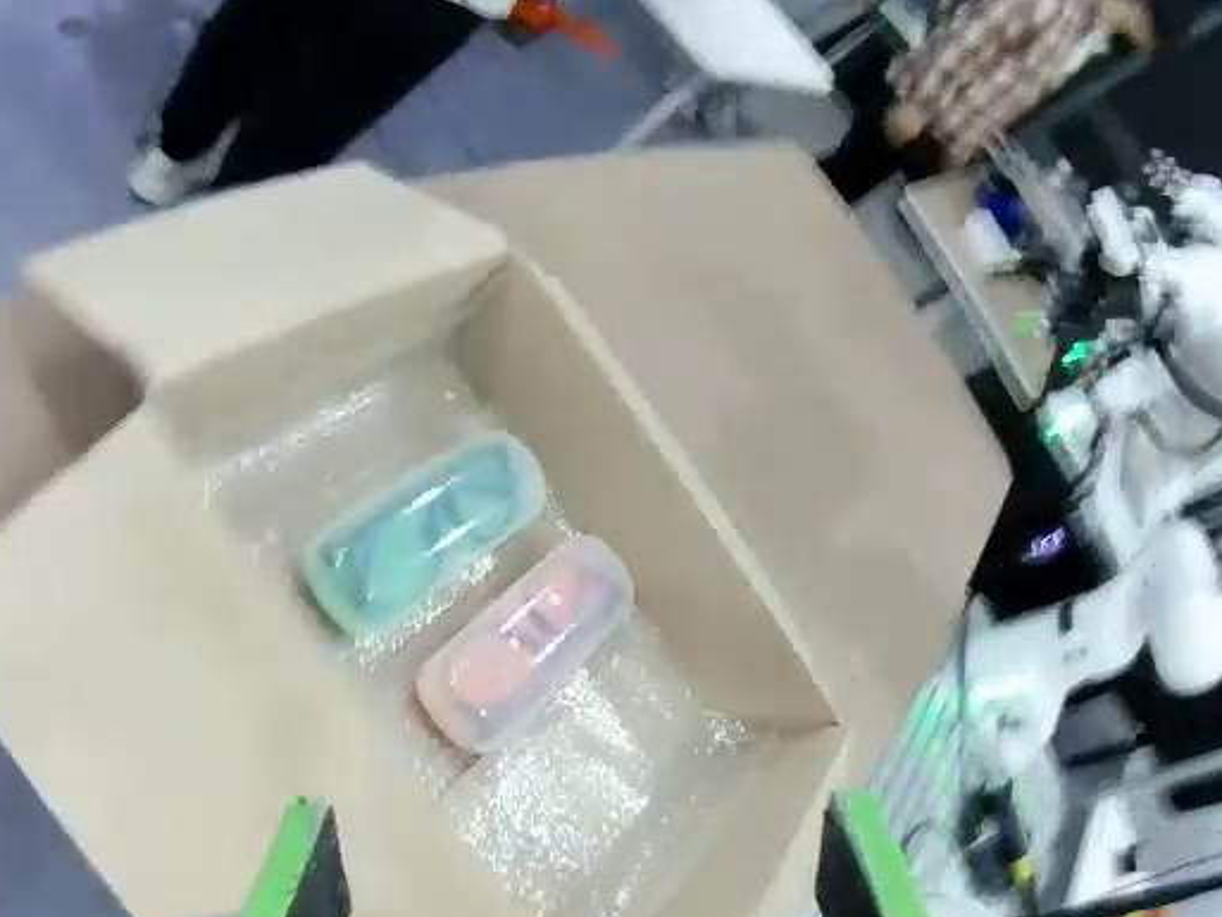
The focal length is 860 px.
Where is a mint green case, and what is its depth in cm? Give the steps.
Position in the image: (422, 534)
Opposite edges: (395, 485), (459, 583)
Size in pixels = sqrt((459 - 395)^2 + (583 - 485)^2) = 117 px
True size ≈ 6.4 cm
Depth = focal length * true size / size in pixels = 860 * 6.4 / 117 = 47.0 cm
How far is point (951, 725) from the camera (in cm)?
107.4
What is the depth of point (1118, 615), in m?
0.986
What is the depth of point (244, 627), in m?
0.310
